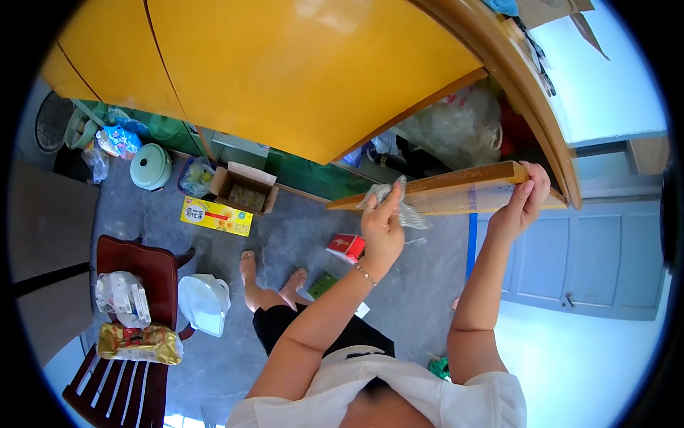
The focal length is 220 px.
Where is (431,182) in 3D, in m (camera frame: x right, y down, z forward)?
(0.111, -0.046, 0.261)

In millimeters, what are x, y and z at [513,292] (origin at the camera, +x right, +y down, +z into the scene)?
(1373, 594, 1310)

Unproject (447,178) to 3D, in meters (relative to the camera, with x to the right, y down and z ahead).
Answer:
(0.123, -0.047, 0.237)

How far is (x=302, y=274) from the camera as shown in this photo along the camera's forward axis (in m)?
1.202

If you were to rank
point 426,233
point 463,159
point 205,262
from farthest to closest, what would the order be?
point 426,233 > point 205,262 > point 463,159

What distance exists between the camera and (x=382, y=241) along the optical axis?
303 mm

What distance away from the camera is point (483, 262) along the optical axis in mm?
262

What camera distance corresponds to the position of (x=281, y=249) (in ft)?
4.046

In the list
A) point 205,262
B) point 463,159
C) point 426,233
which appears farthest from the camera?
point 426,233

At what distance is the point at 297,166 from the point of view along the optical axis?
107.9 centimetres

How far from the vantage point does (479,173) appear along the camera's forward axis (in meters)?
0.194

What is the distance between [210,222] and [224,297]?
362 mm

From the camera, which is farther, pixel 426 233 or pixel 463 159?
pixel 426 233

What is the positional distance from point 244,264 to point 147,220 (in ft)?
2.119

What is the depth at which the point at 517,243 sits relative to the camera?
1.260m

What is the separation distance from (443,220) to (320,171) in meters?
1.053

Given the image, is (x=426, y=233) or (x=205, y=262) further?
(x=426, y=233)

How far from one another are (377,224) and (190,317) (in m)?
0.963

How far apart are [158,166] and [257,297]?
0.775 meters

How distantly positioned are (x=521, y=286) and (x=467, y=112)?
64.28 inches

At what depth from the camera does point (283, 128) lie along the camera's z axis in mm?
855

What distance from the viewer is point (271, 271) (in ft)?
3.814
